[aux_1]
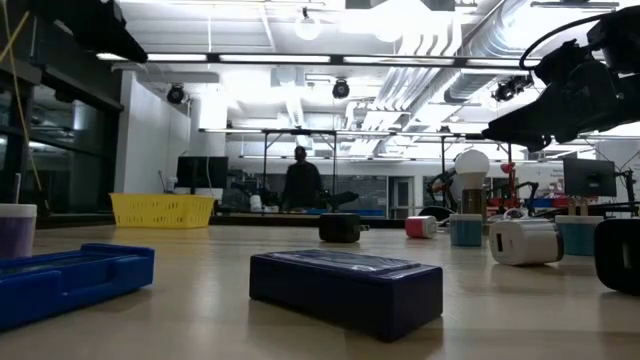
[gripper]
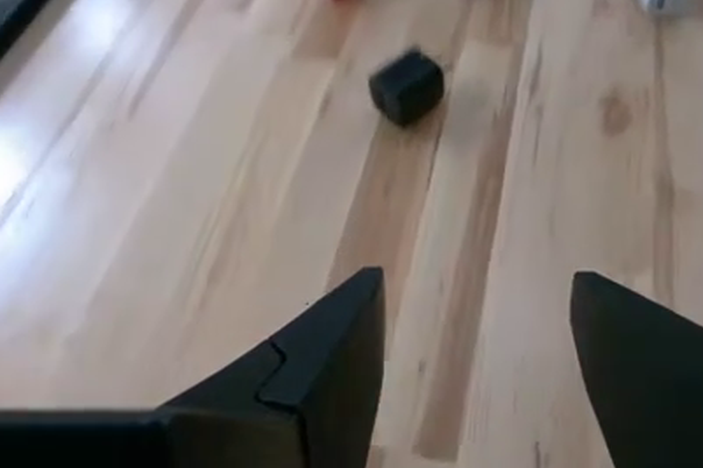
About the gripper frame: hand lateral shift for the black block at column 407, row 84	Left 2 cm
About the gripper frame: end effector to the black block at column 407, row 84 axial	26 cm
